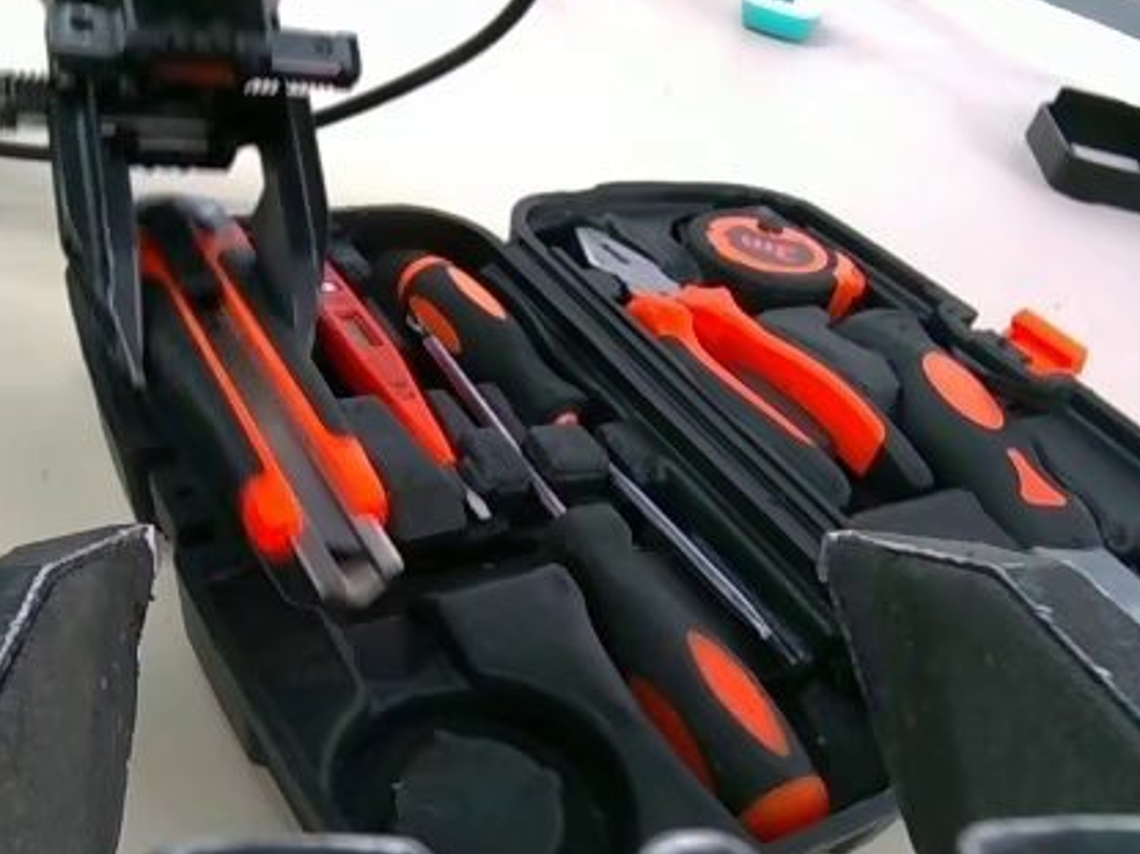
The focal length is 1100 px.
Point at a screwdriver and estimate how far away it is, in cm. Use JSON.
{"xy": [704, 701], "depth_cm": 21.7}
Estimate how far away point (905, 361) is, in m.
0.335
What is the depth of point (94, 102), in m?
0.251
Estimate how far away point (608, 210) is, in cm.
39.3
